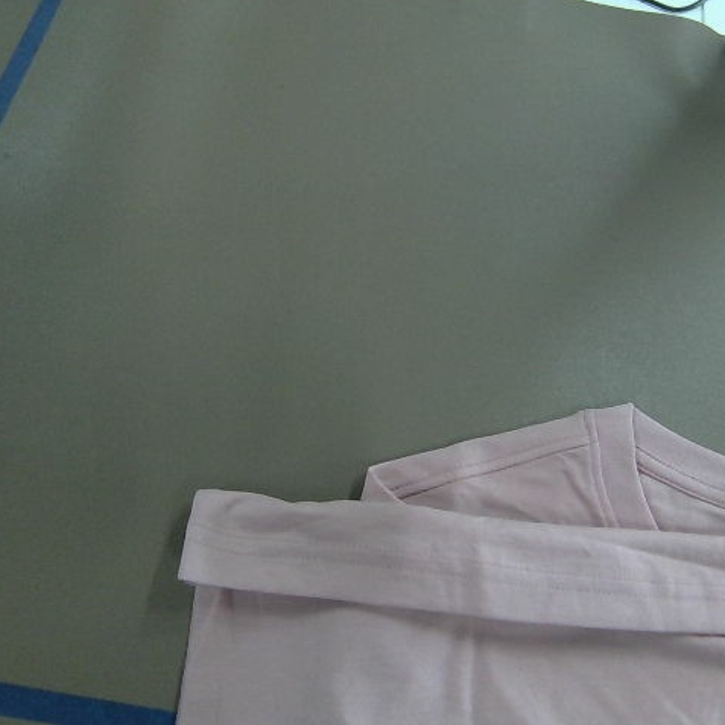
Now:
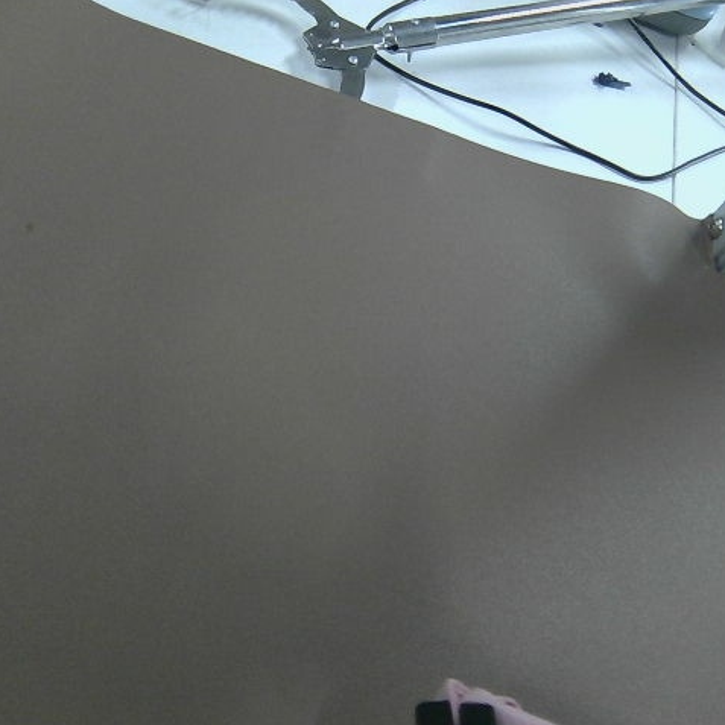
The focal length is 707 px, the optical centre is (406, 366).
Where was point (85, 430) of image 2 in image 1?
[351, 213]
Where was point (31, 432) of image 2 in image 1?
[321, 216]
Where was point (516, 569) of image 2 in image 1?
[621, 275]
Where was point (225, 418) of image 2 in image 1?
[430, 200]
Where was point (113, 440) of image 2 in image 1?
[368, 217]
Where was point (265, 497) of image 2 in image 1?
[464, 244]
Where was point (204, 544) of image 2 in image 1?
[436, 271]
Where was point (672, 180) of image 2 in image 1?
[701, 8]
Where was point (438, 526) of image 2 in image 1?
[570, 254]
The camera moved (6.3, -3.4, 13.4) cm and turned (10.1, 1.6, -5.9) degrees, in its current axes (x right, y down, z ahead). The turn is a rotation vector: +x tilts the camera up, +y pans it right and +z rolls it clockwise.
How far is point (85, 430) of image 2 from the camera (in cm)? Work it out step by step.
In image 1: (351, 213)
Lens distortion: small
With the camera's turn undone = (351, 213) rotated by (-10.1, -1.6, 5.9) degrees = (342, 334)
Shift in x = 342 − 85 = 257 px
Pixels from centre = 342 − 406 = -64 px
Depth = (focal length × move right − pixels from centre × move ahead) ÷ shift = (707 × 6.3 − (-64) × 13.4) ÷ 257 = (4454.1 − (-857.6)) ÷ 257 = 5311.7 ÷ 257 = 20.7 cm
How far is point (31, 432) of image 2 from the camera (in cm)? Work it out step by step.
In image 1: (321, 216)
Lens distortion: small
With the camera's turn undone = (321, 216) rotated by (-10.1, -1.6, 5.9) degrees = (312, 334)
Shift in x = 312 − 31 = 281 px
Pixels from centre = 312 − 406 = -94 px
Depth = (focal length × move right − pixels from centre × move ahead) ÷ shift = (707 × 6.3 − (-94) × 13.4) ÷ 281 = (4454.1 − (-1259.6)) ÷ 281 = 5713.7 ÷ 281 = 20.3 cm
